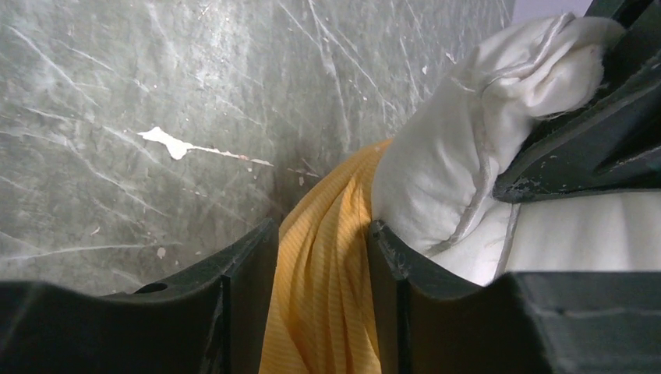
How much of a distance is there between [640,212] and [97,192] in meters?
0.282

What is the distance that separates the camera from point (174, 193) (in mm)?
256

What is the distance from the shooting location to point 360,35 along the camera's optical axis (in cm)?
37.4

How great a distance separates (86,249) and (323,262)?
0.177m

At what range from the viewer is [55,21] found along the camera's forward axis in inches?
7.68

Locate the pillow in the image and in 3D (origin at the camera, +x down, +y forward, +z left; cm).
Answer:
(445, 172), at (-0.5, 12.0, -3.9)

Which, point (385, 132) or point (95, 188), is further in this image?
point (385, 132)

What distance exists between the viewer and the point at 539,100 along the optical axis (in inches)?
3.51

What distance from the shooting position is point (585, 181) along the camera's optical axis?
11.7cm

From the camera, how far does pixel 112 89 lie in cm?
21.9

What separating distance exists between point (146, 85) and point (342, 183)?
6.58 inches

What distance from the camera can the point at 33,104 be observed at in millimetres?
193

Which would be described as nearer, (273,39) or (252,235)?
(252,235)

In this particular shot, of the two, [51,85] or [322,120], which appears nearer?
[51,85]

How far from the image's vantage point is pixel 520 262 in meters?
0.126

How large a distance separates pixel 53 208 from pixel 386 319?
0.720 ft

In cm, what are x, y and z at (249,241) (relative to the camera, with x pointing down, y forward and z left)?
(1.9, 11.3, 2.9)

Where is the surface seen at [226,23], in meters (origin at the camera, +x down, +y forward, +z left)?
(-0.128, 0.267, 0.087)
